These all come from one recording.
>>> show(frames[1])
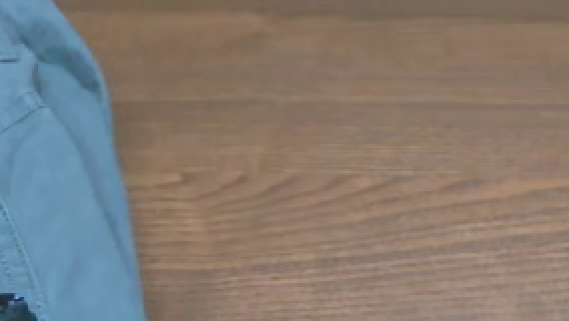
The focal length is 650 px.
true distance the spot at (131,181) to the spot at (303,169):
10.3 cm
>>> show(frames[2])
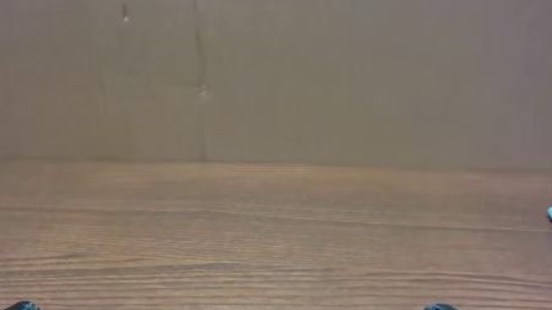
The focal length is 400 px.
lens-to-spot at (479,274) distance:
40.6 cm
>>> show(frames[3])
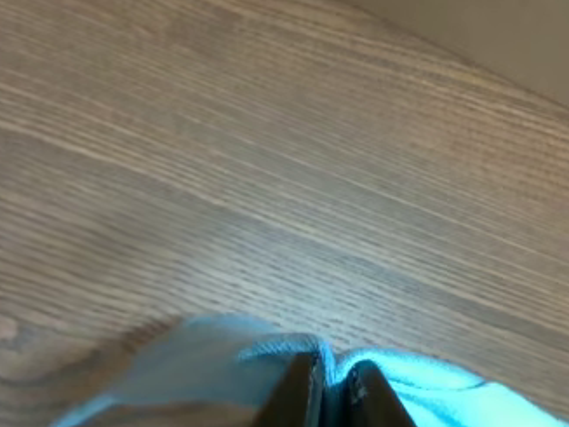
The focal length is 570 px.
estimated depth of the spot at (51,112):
31.2 cm
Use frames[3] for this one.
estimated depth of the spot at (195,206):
31.6 cm
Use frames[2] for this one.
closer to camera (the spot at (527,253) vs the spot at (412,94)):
The spot at (527,253)
